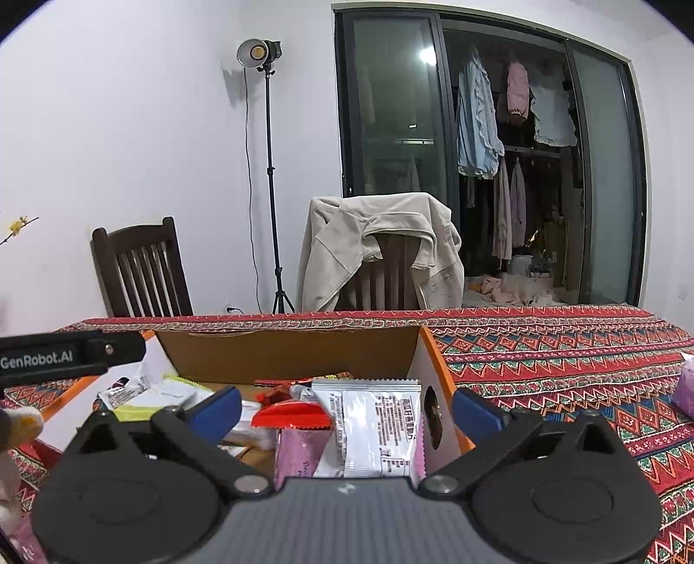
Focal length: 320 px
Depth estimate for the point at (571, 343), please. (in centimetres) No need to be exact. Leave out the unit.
40

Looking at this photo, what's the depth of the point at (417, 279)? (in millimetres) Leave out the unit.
1078

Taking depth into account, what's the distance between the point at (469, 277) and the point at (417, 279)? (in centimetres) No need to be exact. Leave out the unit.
247

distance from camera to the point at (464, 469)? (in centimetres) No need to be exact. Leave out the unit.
6

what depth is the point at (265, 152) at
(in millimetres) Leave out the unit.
1583

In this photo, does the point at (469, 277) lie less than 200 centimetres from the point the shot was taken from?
no

